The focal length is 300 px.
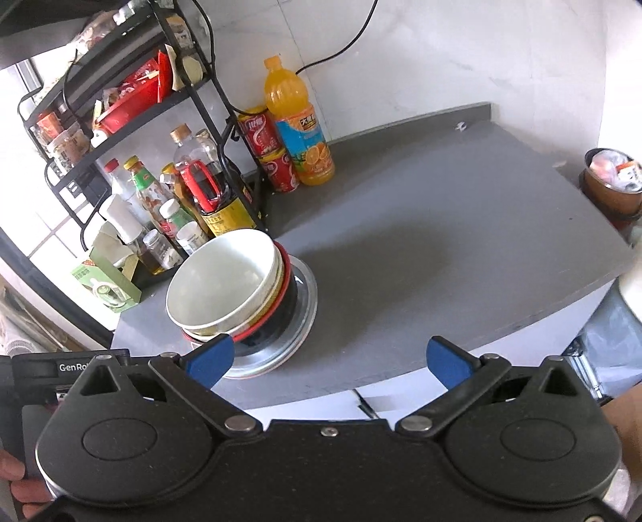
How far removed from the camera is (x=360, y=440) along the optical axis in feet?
0.170

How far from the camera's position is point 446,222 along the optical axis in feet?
1.503

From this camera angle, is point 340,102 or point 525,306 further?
point 340,102

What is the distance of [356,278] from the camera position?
44.2 centimetres

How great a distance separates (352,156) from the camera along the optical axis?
67.1 centimetres

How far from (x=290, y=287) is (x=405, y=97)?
0.529 meters

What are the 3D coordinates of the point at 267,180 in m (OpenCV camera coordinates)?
(-0.145, -0.193, 0.658)

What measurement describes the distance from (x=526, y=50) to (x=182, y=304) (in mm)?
934

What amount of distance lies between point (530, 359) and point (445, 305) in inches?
12.48

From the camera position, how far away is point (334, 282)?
1.475 feet

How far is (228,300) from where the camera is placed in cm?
39.1

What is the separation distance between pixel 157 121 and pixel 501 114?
861mm

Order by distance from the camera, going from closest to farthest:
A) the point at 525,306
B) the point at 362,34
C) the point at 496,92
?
1. the point at 525,306
2. the point at 362,34
3. the point at 496,92

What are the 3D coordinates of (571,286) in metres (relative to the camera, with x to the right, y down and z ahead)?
(0.333, 0.031, 0.311)

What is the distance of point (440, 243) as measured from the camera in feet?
1.420

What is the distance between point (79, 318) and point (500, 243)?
1.507 meters

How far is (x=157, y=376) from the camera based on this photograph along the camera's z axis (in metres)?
0.072

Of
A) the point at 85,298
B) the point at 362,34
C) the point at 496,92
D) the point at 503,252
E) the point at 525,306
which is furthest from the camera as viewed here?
the point at 85,298

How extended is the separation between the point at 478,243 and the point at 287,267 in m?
0.283

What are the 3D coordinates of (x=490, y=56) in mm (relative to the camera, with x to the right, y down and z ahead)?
(390, -505, 516)

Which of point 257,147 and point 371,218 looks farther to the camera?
point 257,147

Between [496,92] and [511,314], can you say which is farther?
[496,92]

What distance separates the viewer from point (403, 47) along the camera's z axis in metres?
0.505
